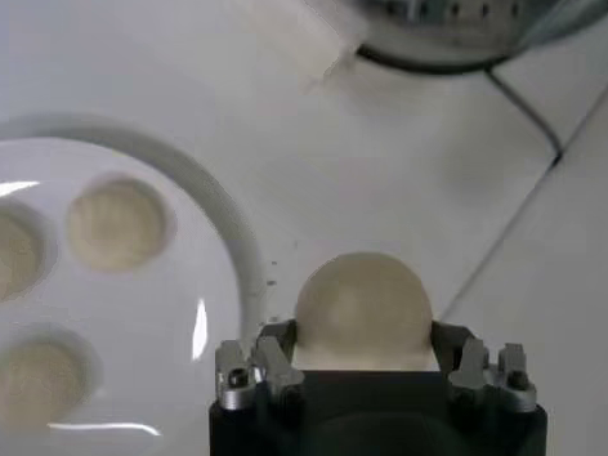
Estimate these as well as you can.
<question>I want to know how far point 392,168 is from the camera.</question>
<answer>The distance between the lens and point 392,168 is 479mm.</answer>
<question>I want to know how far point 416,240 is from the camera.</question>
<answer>The distance between the lens and point 416,240 is 501mm.</answer>
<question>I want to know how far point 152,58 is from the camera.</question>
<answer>The distance between the lens and point 152,58 is 420mm.</answer>
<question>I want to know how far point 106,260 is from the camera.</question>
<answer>The distance between the lens and point 106,260 is 448mm.</answer>
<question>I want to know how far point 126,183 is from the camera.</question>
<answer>The distance between the lens and point 126,183 is 430mm.</answer>
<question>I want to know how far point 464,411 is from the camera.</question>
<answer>The distance between the lens and point 464,411 is 141mm.</answer>
